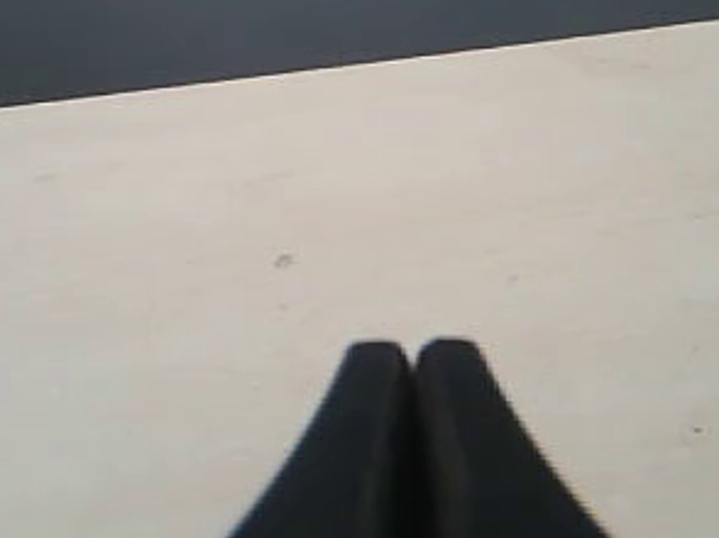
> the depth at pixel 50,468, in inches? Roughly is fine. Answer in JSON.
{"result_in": 17}
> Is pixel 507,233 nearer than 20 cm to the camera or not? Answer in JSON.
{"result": false}
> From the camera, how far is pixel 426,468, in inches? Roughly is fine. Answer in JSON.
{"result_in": 4}
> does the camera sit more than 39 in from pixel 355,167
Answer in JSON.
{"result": false}
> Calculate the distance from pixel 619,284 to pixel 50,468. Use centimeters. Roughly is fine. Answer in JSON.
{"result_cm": 22}
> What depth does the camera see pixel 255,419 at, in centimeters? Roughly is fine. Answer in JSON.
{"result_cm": 43}
